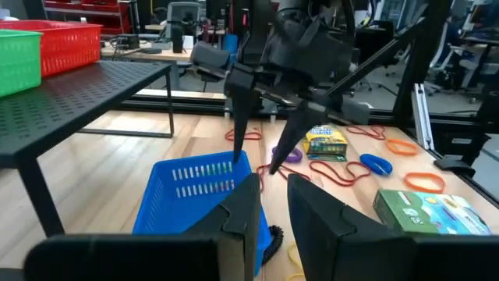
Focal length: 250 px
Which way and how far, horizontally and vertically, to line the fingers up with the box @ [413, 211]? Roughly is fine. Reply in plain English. In the wrist camera view, aligning the jaws with the box @ [413, 211] takes a move of 18 cm right and 12 cm down.
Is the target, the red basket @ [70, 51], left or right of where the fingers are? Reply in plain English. Compared with the jaws, the red basket @ [70, 51] is off to the left.
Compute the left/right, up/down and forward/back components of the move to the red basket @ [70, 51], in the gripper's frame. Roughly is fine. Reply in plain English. Using the gripper's own axes, the move from the fingertips to the red basket @ [70, 51] is 26 cm left, 6 cm up and 27 cm forward.
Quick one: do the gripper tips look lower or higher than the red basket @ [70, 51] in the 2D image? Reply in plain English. In the 2D image, the gripper tips appear lower than the red basket @ [70, 51].
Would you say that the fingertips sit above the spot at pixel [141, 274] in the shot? Yes.
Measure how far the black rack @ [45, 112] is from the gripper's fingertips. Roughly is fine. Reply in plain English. The black rack @ [45, 112] sits 23 cm from the gripper's fingertips.
